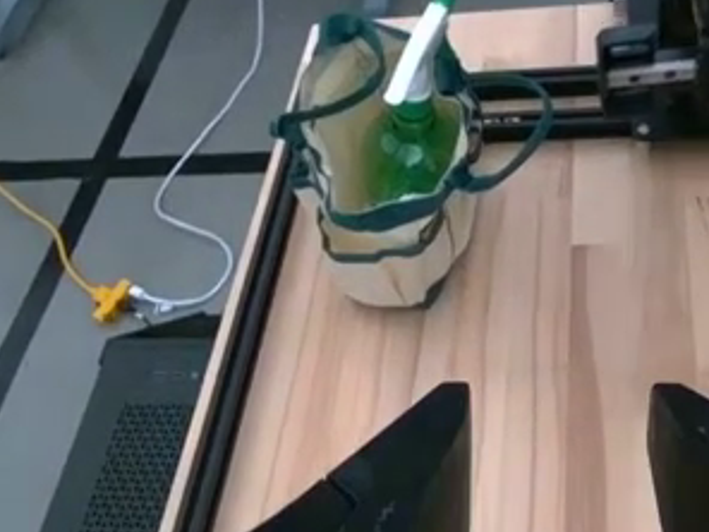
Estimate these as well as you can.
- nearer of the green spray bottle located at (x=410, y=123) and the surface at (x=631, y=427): the surface at (x=631, y=427)
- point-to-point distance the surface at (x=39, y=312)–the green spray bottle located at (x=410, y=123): 1551 millimetres
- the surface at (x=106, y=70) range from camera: 2435 millimetres
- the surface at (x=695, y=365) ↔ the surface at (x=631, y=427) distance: 68 millimetres
